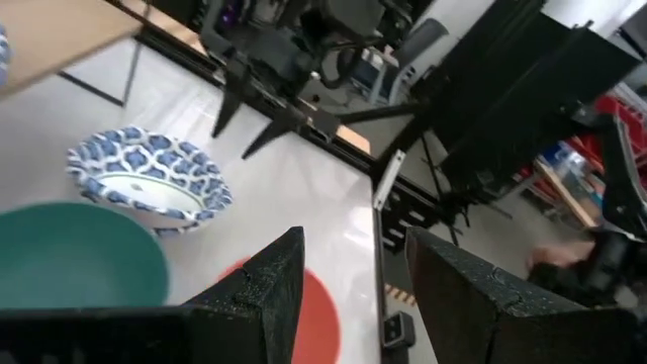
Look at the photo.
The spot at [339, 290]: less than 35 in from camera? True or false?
True
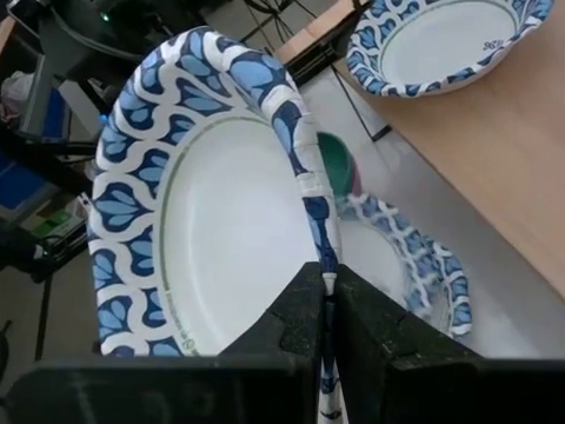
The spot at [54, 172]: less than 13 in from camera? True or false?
False
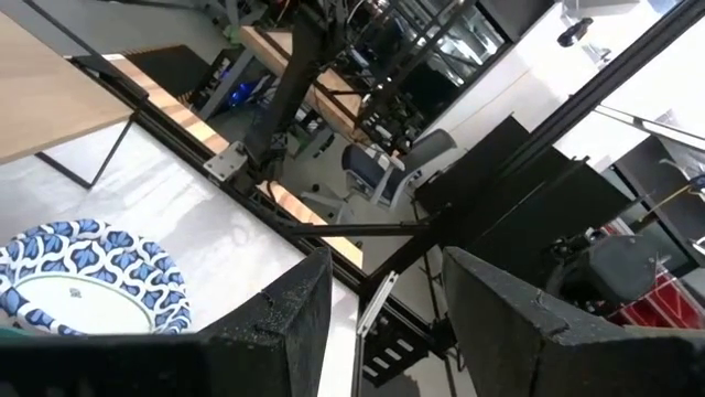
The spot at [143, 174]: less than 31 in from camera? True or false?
True
